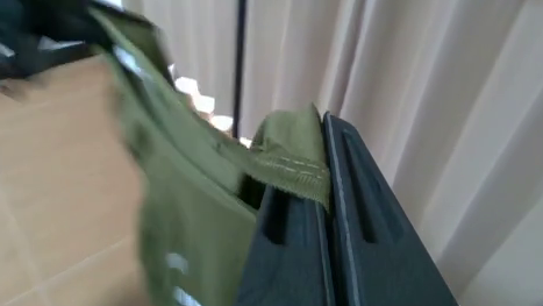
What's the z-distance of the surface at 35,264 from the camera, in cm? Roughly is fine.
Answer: Approximately 103 cm.
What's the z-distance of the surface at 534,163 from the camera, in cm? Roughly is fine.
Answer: Approximately 67 cm.
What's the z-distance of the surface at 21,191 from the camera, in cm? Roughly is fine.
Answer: Approximately 119 cm.
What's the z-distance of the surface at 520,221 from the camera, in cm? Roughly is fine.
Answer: Approximately 74 cm.
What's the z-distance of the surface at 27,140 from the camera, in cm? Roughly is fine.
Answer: Approximately 134 cm.
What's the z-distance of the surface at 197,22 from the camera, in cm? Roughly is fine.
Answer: Approximately 119 cm.
